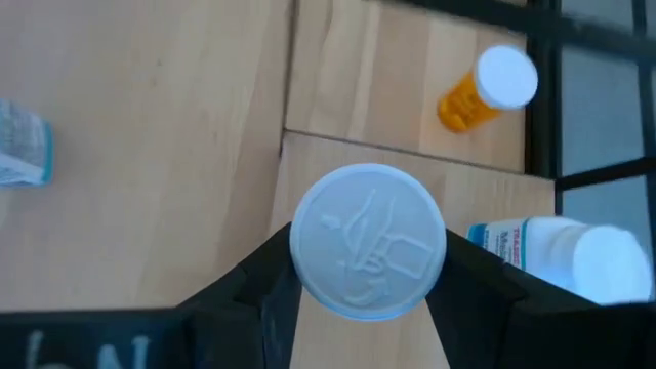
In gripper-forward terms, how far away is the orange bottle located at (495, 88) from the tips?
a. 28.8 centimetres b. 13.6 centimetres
b
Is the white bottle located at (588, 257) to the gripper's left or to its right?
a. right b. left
a
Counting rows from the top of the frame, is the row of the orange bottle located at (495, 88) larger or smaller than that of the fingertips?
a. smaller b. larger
a
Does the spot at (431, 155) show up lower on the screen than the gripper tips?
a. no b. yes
a
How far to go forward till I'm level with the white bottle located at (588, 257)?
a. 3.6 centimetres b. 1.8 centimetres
b
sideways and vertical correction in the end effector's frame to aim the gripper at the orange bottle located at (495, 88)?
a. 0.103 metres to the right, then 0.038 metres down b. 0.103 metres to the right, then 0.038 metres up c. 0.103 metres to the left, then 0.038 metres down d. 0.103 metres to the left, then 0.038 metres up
b
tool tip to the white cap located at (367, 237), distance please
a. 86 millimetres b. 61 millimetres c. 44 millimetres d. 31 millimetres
d
